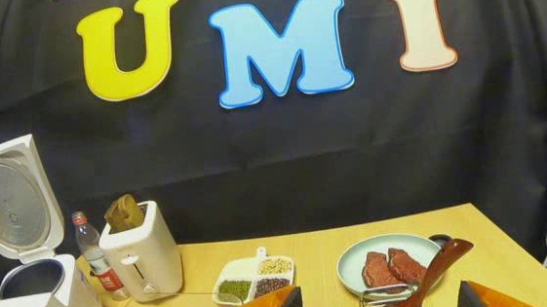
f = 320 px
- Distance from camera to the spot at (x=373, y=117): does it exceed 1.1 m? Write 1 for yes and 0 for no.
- 0
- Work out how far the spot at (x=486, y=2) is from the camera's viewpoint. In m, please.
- roughly 0.685 m
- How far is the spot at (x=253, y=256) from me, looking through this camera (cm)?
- roughly 67.5 cm
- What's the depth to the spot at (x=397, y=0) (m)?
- roughly 0.725 m
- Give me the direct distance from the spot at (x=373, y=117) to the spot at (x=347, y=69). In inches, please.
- roughly 6.3 in
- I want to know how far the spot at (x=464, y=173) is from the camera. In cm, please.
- roughly 76.6 cm
